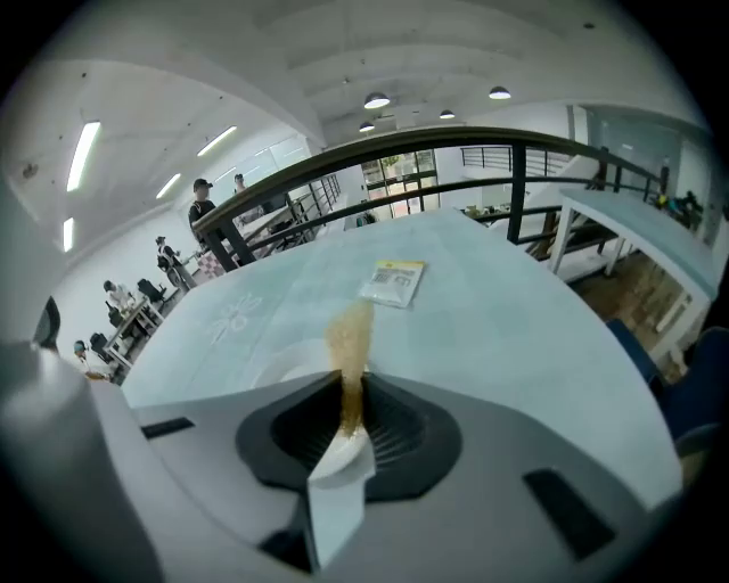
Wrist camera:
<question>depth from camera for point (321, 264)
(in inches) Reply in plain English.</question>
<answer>Point (321, 264) lies at roughly 15.7 inches from the camera.</answer>
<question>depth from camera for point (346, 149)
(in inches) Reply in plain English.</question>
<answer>Point (346, 149) lies at roughly 20.1 inches from the camera.</answer>
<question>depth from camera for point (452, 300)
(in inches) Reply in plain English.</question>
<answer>Point (452, 300) lies at roughly 8.3 inches from the camera.</answer>
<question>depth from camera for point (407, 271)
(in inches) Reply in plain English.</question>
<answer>Point (407, 271) lies at roughly 11.0 inches from the camera.</answer>
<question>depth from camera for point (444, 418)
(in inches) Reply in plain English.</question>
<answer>Point (444, 418) lies at roughly 2.1 inches from the camera.</answer>
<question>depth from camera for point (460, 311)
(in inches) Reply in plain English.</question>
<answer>Point (460, 311) lies at roughly 7.6 inches from the camera.</answer>
